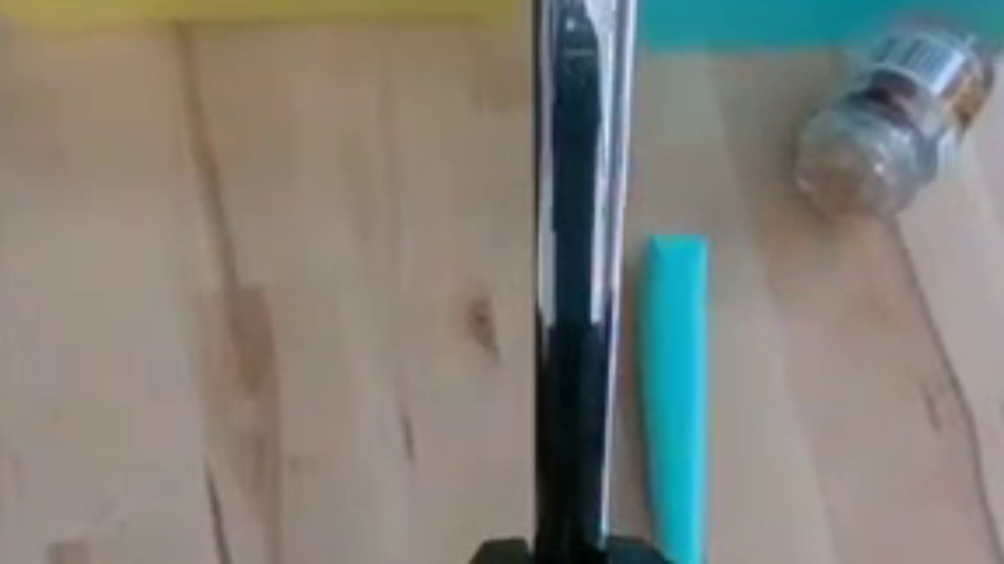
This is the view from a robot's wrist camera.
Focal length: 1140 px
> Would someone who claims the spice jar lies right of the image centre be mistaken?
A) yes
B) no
B
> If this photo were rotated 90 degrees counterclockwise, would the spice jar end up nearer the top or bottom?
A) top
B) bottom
A
